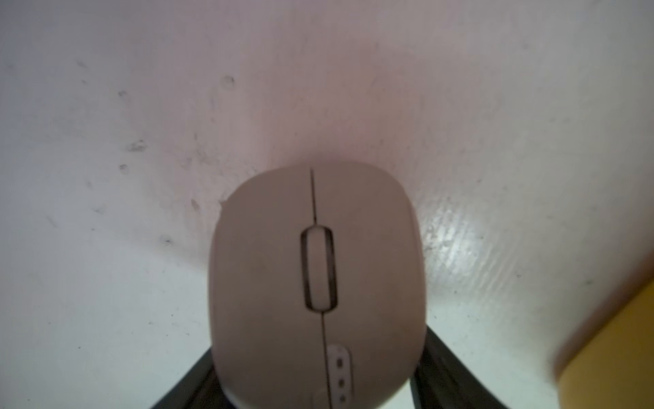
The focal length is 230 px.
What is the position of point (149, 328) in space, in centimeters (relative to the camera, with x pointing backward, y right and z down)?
(-13.0, -10.2, 6.8)

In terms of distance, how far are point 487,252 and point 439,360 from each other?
0.042m

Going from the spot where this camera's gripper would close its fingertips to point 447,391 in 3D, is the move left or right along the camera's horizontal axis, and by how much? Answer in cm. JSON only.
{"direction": "right", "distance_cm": 3.3}

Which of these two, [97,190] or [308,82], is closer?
[308,82]

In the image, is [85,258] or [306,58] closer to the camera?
[306,58]

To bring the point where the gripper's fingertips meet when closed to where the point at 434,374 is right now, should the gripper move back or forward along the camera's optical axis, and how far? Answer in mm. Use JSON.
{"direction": "back", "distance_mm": 25}

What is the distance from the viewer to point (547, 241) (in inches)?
3.20

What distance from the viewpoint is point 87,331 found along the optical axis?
138mm

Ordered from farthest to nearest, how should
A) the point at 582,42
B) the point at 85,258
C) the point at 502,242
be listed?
the point at 85,258 → the point at 502,242 → the point at 582,42

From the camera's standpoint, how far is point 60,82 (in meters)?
0.075

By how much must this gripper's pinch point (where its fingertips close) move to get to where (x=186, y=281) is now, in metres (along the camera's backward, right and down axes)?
(-0.015, -0.068, -0.014)

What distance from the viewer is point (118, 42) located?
6.8 centimetres

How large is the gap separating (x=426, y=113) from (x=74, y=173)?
131 millimetres

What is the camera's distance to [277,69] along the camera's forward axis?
0.219 feet

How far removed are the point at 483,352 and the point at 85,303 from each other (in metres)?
0.211

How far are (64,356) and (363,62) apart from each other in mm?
250

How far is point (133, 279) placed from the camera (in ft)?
0.371

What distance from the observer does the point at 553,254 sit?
83 mm

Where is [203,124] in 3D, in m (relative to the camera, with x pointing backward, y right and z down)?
(-0.076, -0.041, -0.024)

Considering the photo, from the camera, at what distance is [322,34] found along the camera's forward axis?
2.43 inches

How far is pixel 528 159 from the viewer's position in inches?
2.75

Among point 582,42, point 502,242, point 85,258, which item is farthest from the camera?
point 85,258

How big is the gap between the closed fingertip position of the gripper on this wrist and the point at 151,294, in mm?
93

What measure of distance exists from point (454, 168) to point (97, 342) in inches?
8.55

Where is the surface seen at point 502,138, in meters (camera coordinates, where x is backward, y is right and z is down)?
(-0.068, 0.052, -0.017)

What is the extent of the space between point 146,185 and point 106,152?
0.017 m
